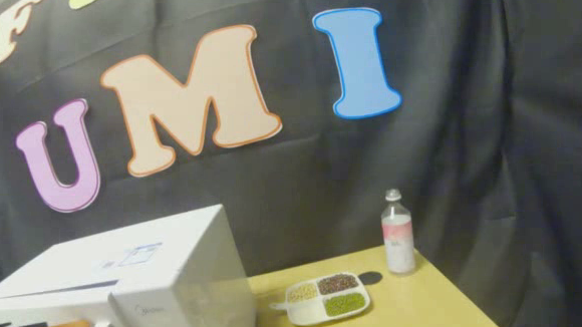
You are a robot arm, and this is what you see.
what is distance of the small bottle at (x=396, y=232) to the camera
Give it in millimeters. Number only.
582

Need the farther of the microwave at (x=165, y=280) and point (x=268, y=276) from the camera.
point (x=268, y=276)

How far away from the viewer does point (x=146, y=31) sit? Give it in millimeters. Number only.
668

